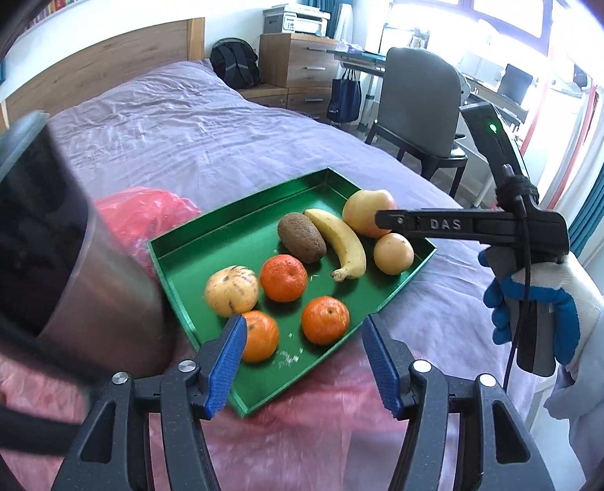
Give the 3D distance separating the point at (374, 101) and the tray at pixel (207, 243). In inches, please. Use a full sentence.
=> The Euclidean distance from the point at (374, 101) to the tray at pixel (207, 243) measures 70.6 inches.
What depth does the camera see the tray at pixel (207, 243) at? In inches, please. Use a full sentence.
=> The tray at pixel (207, 243) is at a depth of 11.5 inches.
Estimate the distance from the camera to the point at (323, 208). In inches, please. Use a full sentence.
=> The distance from the camera to the point at (323, 208) is 14.1 inches.
